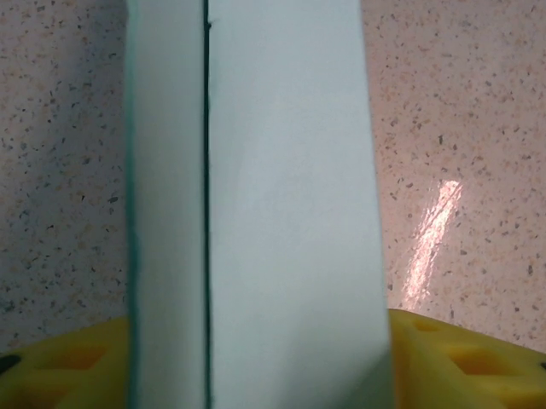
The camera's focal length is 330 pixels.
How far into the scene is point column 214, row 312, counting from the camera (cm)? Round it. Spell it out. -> Six centimetres.
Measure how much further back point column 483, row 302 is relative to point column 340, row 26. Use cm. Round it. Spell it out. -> Nine centimetres.
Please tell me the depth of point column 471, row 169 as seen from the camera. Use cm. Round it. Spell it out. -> Nineteen centimetres.
